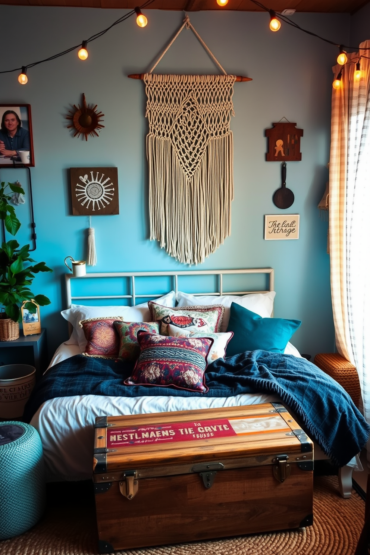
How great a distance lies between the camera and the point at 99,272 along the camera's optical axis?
3.32 m

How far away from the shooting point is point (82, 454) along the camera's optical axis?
2.23 m

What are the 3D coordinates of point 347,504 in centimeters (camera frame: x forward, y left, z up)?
(230, -81, -113)

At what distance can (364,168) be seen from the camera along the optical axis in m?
2.83

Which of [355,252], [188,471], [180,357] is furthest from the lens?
[355,252]

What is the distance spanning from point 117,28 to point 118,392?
93.3 inches

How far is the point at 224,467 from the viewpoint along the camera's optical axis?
6.49 feet

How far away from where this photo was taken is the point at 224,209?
334 cm

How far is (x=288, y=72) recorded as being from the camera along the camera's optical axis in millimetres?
3271

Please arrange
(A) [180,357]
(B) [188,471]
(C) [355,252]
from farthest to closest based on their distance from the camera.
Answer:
(C) [355,252], (A) [180,357], (B) [188,471]

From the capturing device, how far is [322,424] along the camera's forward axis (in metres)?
2.29

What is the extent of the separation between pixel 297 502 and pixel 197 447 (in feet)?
1.75

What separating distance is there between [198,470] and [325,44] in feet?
9.67

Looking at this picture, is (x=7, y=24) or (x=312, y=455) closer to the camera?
(x=312, y=455)

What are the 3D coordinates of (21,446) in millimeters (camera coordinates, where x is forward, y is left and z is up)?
(2037, 719, -745)

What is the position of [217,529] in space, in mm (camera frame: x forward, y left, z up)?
(2037, -142, -1112)

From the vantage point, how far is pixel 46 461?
2244 mm

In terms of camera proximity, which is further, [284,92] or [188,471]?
[284,92]

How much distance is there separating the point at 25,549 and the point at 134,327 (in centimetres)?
128

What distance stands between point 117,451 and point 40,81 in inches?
96.0

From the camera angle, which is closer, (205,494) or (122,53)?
(205,494)

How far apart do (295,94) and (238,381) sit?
210 centimetres

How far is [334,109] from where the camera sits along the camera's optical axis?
310cm
